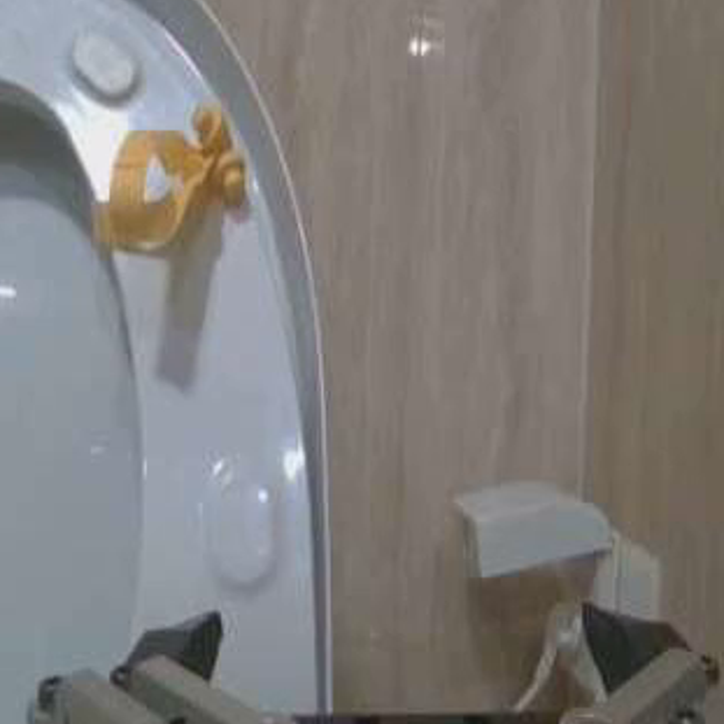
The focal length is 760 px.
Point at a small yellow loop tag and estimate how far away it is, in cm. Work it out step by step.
Pixel: (208, 171)
Endpoints: (97, 212), (233, 151)
Apparent span = √((233 − 97)² + (212 − 151)²) = 149 px
Actual span ≈ 6.9 cm
Distance from the camera = focal length × actual span / apparent span = 760 × 6.9 / 149 = 35.2 cm
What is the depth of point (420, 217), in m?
0.70
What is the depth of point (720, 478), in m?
0.59
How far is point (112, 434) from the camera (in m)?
0.41
